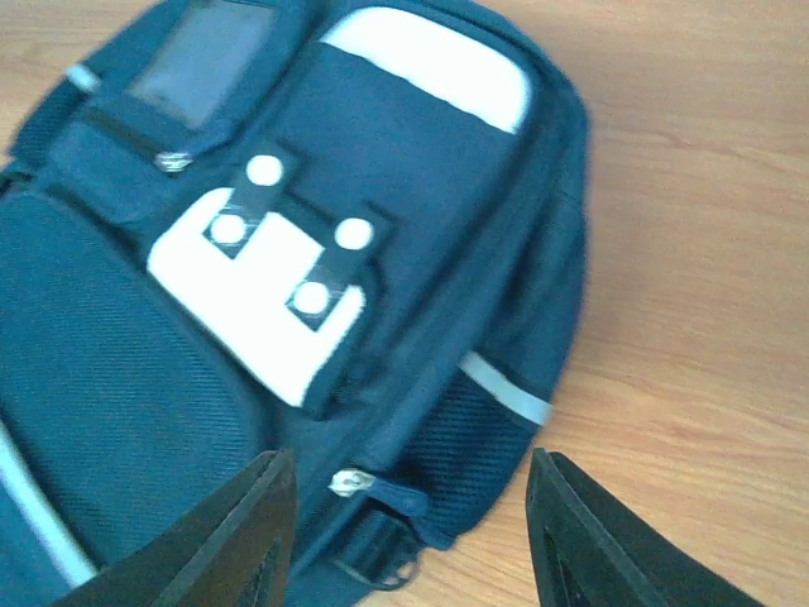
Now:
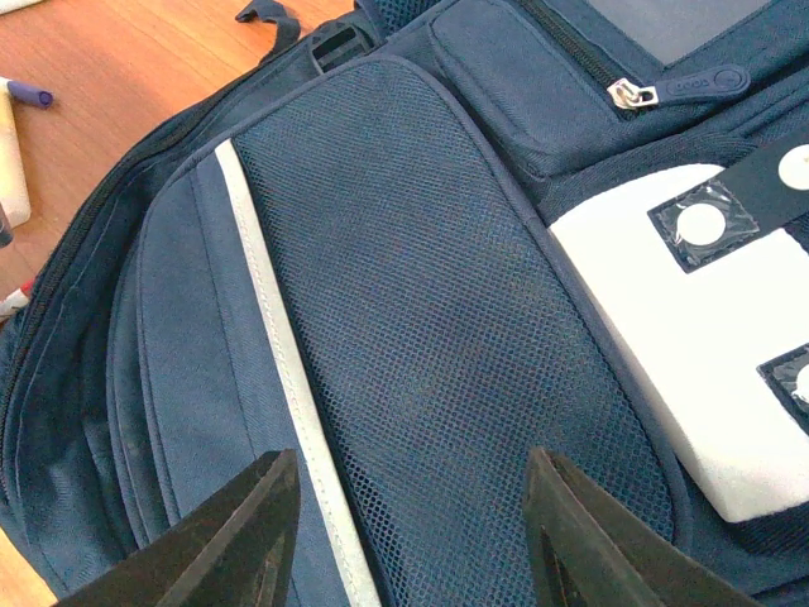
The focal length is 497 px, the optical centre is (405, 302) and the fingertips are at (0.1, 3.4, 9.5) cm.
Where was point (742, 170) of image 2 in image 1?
[242, 185]
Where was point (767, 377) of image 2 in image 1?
[287, 307]
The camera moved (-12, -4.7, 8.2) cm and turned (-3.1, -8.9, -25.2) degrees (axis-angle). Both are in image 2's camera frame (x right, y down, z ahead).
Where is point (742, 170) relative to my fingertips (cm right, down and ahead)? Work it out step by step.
Match in image 1: (242, 185)
Lens distortion: small
Corrected for the turn = (242, 185) rotated by (3.1, 8.9, 25.2) degrees = (389, 119)
Parallax in x = 389 − 742 = -353 px
Pixels from centre = 389 − 405 = -16 px
Depth = (focal length × move right − pixels from centre × move ahead) ÷ parallax = (497 × (-12) − (-16) × 8.2) ÷ (-353) = (-5964 − (-131.2)) ÷ (-353) = -5832.8 ÷ (-353) = 16.5 cm
Right of the camera ≈ 11.4 cm
Down from the camera ≈ -4.5 cm
Offset = (right, down, depth) − fingertips = (11.4, -4.5, 16.5) − (0.1, 3.4, 9.5) = (11.3, -7.9, 7.0) cm
Is that point where the fingertips would close? no
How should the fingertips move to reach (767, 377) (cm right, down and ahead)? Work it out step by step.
Match in image 1: (287, 307)
Lens distortion: small
Corrected for the turn = (287, 307) rotated by (3.1, 8.9, 25.2) degrees = (378, 248)
Parallax in x = 378 − 767 = -389 px
Pixels from centre = 378 − 405 = -27 px
Depth = (focal length × move right − pixels from centre × move ahead) ÷ parallax = (497 × (-12) − (-27) × 8.2) ÷ (-389) = (-5964 − (-221.4)) ÷ (-389) = -5742.6 ÷ (-389) = 14.8 cm
Right of the camera = (x − centre x) × depth ÷ focal length = (767 − 405) × 14.8 ÷ 497 = 10.8 cm
Down from the camera = (y − centre y) × depth ÷ focal length = (377 − 302) × 14.8 ÷ 497 = 2.2 cm
Offset = (right, down, depth) − fingertips = (10.8, 2.2, 14.8) − (0.1, 3.4, 9.5) = (10.7, -1.2, 5.3) cm
Is that point where the fingertips would close? no
